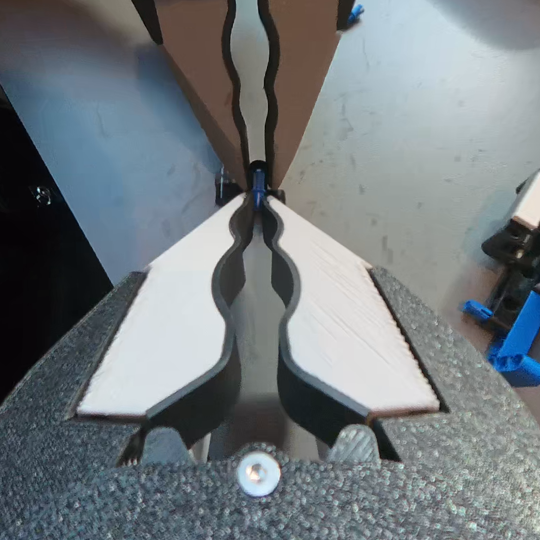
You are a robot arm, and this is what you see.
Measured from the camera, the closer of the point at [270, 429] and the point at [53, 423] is the point at [53, 423].
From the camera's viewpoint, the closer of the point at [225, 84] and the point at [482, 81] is the point at [225, 84].
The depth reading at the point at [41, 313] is eighteen centimetres.
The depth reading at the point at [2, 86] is nineteen centimetres.
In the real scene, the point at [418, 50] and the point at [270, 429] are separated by twenty centimetres, point to point.
